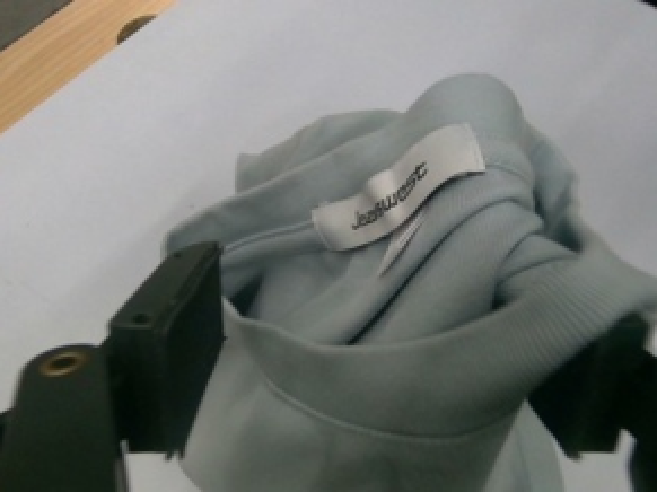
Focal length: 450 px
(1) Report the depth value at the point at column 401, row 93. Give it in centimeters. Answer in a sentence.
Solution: It's 31.0 centimeters away.
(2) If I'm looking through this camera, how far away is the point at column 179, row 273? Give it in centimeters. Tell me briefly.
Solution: Roughly 8.3 centimeters from the viewpoint.
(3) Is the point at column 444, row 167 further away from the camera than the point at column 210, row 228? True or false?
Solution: false
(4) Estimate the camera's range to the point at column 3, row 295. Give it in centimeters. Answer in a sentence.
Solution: Its depth is about 25.6 centimeters.
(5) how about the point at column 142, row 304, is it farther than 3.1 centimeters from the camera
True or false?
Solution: true
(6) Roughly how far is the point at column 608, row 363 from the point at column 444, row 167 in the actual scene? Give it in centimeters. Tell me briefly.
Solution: 4.8 centimeters
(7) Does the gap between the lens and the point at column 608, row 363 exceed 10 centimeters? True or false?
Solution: false
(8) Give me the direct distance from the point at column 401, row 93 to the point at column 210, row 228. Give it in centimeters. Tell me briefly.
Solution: Looks like 19.7 centimeters.
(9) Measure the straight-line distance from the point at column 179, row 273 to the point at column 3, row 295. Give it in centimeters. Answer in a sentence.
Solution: They're about 24.1 centimeters apart.
